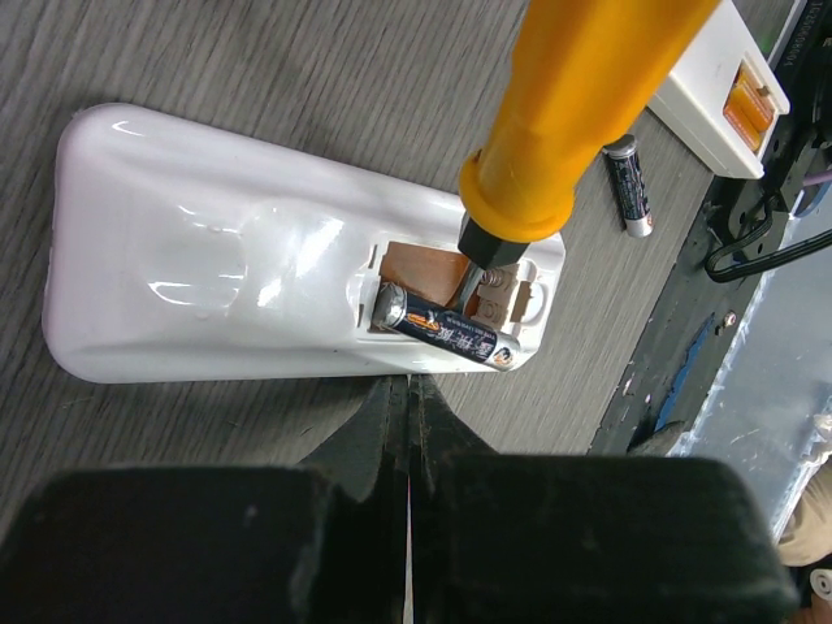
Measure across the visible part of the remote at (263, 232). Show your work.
Real span ≈ 4.8 cm
Endpoints: (261, 144), (268, 377)
Apparent span = √((268 - 261)² + (377 - 144)²) = 233 px
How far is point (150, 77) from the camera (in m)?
0.09
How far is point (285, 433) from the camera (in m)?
0.14
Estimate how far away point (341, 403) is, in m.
0.14
